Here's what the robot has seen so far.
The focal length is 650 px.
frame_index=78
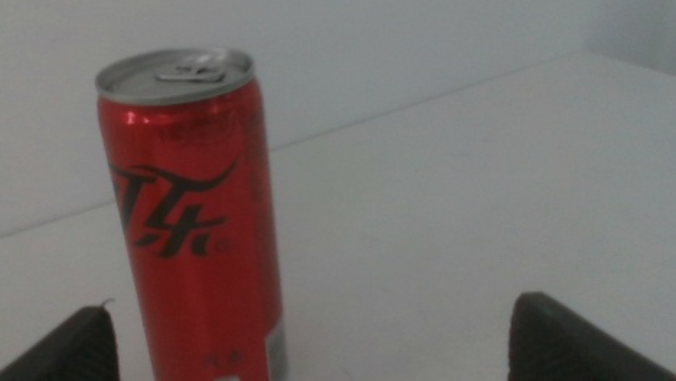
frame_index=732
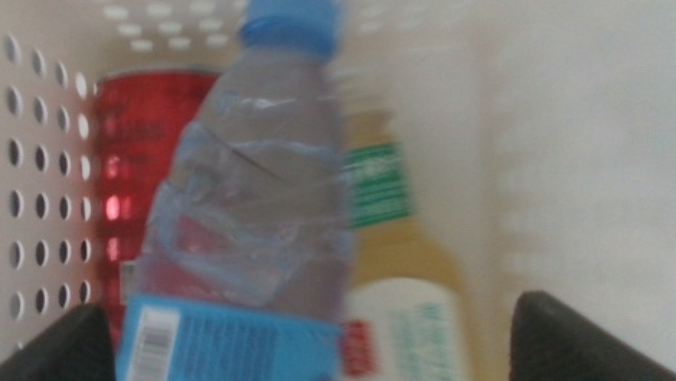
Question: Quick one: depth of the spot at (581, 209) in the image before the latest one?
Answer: 0.411 m

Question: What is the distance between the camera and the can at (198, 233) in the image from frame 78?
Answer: 0.214 m

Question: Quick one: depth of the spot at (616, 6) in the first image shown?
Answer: 0.639 m

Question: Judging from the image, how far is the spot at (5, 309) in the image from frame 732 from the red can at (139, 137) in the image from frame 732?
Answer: 0.086 m

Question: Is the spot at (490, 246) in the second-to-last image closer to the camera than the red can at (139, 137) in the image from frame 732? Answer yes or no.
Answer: no

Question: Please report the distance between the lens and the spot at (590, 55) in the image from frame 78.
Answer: 0.642 m

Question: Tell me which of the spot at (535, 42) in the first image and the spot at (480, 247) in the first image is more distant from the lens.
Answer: the spot at (535, 42) in the first image

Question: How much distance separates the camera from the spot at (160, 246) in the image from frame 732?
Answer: 0.184 m

